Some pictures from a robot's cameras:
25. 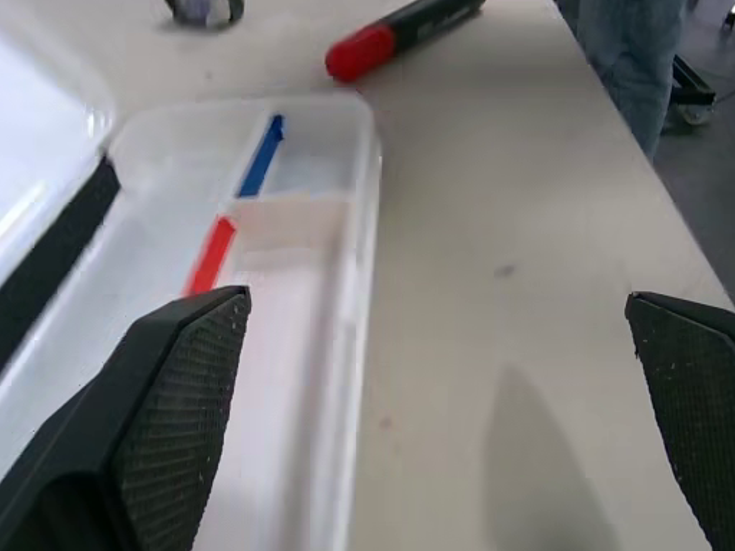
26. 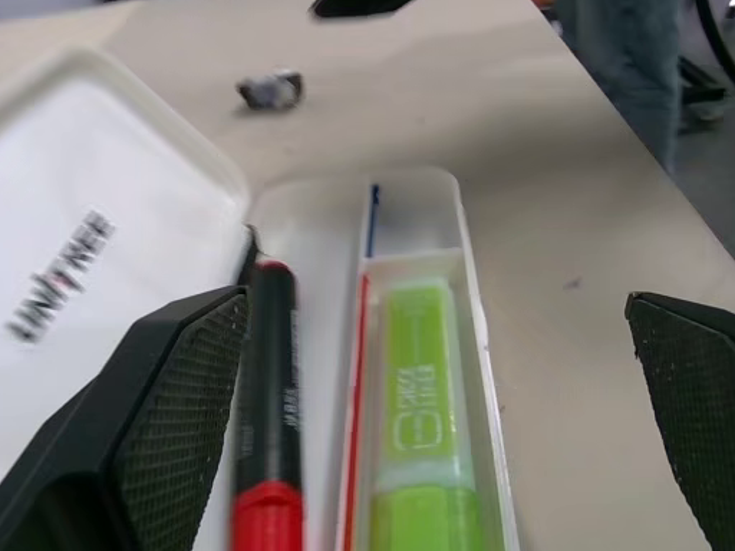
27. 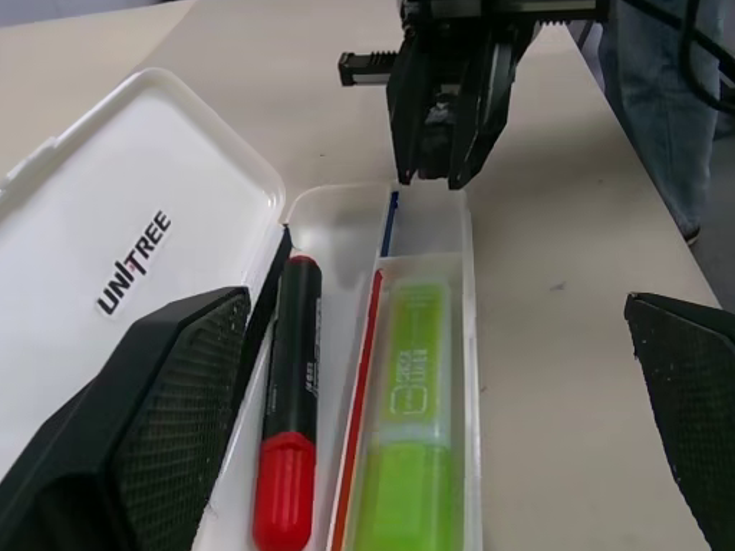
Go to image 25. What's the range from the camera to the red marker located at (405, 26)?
About 256 mm.
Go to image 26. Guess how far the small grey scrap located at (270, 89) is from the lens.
Looks like 345 mm.
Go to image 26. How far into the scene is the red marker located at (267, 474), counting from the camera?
Depth: 151 mm.
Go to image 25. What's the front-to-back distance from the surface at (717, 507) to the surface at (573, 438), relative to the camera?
The surface at (573, 438) is 46 mm farther back.
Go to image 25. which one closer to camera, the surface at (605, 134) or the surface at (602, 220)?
The surface at (602, 220) is closer to the camera.
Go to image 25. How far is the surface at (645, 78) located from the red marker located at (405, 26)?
It comes to 892 mm.
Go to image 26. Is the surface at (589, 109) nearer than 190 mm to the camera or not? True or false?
False.
